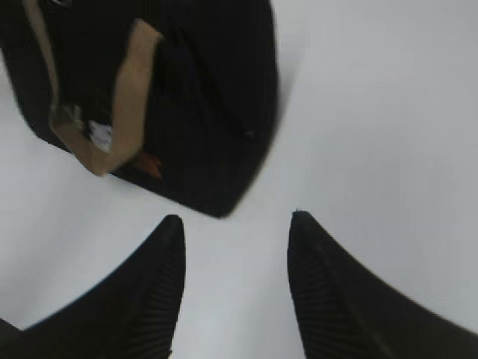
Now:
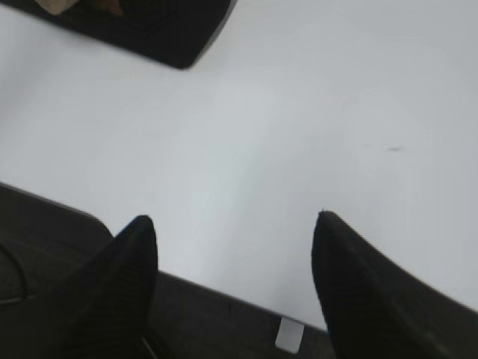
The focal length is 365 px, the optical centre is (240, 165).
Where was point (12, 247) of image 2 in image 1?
hidden
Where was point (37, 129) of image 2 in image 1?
[71, 286]
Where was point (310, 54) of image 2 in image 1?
[352, 203]
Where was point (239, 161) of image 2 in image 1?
[268, 339]
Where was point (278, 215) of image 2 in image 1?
out of view
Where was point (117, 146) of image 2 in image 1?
hidden
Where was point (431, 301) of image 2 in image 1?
on the gripper
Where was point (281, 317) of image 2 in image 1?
out of view
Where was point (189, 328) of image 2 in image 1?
out of view
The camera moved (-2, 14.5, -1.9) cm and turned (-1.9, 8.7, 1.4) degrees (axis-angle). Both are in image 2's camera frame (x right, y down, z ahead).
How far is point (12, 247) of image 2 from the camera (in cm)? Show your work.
Match in image 1: hidden, so can't triangulate
Depth by eye ≈ 113.1 cm
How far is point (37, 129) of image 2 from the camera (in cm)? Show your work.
Match in image 1: (71, 286)
Lens distortion: small
With the camera's turn undone = (71, 286) rotated by (1.9, -8.7, -1.4) degrees = (4, 288)
Parallax in y = 288 − 129 = 159 px
Pixels from centre = 288 − 165 = 123 px
Depth = (focal length × move down − pixels from centre × move ahead) ÷ parallax = (365 × 14.5 − 123 × (-1.9)) ÷ 159 = (5292.5 − (-233.7)) ÷ 159 = 5526.2 ÷ 159 = 34.8 cm
